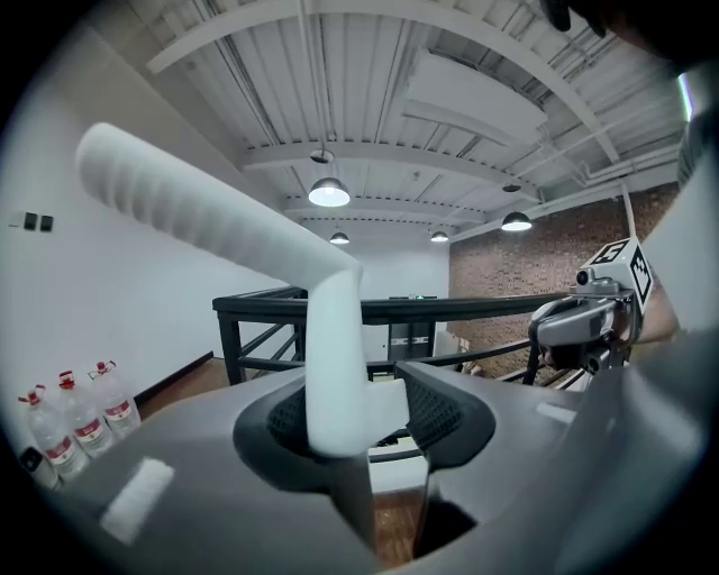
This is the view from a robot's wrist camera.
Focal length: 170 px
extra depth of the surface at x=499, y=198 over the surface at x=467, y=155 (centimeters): 114
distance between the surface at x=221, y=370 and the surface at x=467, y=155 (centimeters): 445
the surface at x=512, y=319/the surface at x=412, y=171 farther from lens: surface at x=512, y=319
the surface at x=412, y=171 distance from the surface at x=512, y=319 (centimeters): 413
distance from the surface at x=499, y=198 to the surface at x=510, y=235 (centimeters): 97
